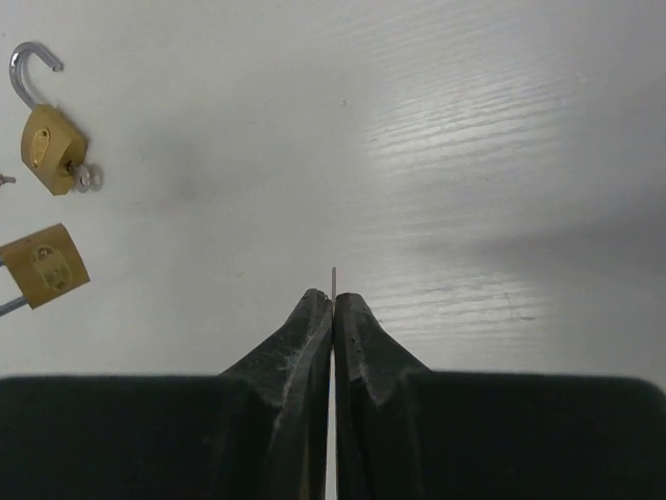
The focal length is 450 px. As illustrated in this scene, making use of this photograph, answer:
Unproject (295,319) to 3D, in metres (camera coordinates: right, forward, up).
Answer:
(-0.010, 0.114, -0.017)

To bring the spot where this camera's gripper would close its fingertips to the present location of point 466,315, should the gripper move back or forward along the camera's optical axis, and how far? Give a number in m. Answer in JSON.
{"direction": "forward", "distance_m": 0.056}

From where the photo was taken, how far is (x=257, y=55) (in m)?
0.23

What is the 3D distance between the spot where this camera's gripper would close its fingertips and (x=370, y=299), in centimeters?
8.1

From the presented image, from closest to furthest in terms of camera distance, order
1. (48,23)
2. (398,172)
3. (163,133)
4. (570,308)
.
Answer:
(570,308), (398,172), (163,133), (48,23)

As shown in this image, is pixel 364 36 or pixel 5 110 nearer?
pixel 364 36

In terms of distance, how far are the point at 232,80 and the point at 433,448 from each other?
234 millimetres

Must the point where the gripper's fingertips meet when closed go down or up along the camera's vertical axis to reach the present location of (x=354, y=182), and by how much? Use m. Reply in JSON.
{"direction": "up", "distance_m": 0.050}

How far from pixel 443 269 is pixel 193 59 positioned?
0.17 meters

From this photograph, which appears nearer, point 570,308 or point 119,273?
point 570,308

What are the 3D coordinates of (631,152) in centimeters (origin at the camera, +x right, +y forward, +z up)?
(11.0, 16.2, 3.6)

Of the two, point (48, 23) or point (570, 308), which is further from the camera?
point (48, 23)

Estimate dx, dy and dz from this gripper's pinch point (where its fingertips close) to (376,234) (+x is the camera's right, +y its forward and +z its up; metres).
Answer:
(0.021, 0.068, 0.025)

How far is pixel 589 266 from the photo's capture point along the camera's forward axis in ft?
0.58

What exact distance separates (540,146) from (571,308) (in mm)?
68

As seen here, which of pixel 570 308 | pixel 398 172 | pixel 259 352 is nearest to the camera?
pixel 259 352

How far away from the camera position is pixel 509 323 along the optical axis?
197mm

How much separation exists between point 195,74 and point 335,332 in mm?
193

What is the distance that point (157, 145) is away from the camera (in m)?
0.27

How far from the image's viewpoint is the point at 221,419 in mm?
40

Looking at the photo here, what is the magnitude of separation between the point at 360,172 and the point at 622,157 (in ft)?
0.35

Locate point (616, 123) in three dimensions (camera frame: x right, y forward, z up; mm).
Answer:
(104, 162, 47)

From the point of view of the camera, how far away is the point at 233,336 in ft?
0.91

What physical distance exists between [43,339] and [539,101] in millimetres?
415

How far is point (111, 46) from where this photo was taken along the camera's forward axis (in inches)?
10.63

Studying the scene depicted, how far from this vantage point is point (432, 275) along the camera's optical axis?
209 mm

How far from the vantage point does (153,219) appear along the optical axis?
288 mm
